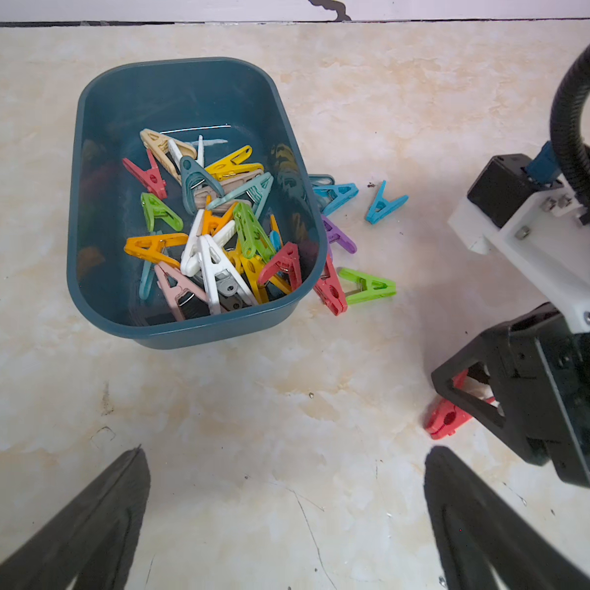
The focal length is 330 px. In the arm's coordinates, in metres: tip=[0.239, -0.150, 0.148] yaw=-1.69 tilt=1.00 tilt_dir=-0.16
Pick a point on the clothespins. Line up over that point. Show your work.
Clothespins: pixel (209, 240)
Where the gripper would land: (265, 483)
Error right in the image ~ -0.047 m
Error up in the image ~ 0.144 m
Image right, in the arm's axes = (cos(yaw), sin(yaw)) = (cos(-1.69), sin(-1.69)) = (-0.119, -0.993)
Image up, in the arm's axes = (-sin(yaw), cos(yaw)) = (0.993, -0.119)
Move = error right * image right + error up * image up = -0.047 * (-0.119, -0.993) + 0.144 * (0.993, -0.119) = (0.149, 0.030) m
New position = tip + move = (0.239, -0.150) + (0.149, 0.030) = (0.388, -0.120) m
Length of the move = sqrt(0.149**2 + 0.030**2) = 0.152 m
Already lined up (within 0.02 m)? 0.152 >= 0.02, so no
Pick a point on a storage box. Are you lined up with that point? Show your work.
Storage box: pixel (193, 327)
Where the gripper would land: (265, 483)
Error right in the image ~ -0.045 m
Error up in the image ~ 0.071 m
Image right, in the arm's axes = (cos(yaw), sin(yaw)) = (cos(-1.69), sin(-1.69)) = (-0.119, -0.993)
Image up, in the arm's axes = (-sin(yaw), cos(yaw)) = (0.993, -0.119)
Move = error right * image right + error up * image up = -0.045 * (-0.119, -0.993) + 0.071 * (0.993, -0.119) = (0.076, 0.036) m
New position = tip + move = (0.239, -0.150) + (0.076, 0.036) = (0.315, -0.114) m
Length of the move = sqrt(0.076**2 + 0.036**2) = 0.084 m
Lined up (within 0.02 m)? 0.084 >= 0.02, so no
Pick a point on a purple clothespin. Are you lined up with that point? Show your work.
Purple clothespin: pixel (339, 238)
Where the gripper would land: (265, 483)
Error right in the image ~ 0.062 m
Error up in the image ~ 0.179 m
Image right, in the arm's axes = (cos(yaw), sin(yaw)) = (cos(-1.69), sin(-1.69)) = (-0.119, -0.993)
Image up, in the arm's axes = (-sin(yaw), cos(yaw)) = (0.993, -0.119)
Move = error right * image right + error up * image up = 0.062 * (-0.119, -0.993) + 0.179 * (0.993, -0.119) = (0.170, -0.083) m
New position = tip + move = (0.239, -0.150) + (0.170, -0.083) = (0.409, -0.233) m
Length of the move = sqrt(0.170**2 + (-0.083)**2) = 0.189 m
Lined up (within 0.02 m)? 0.189 >= 0.02, so no
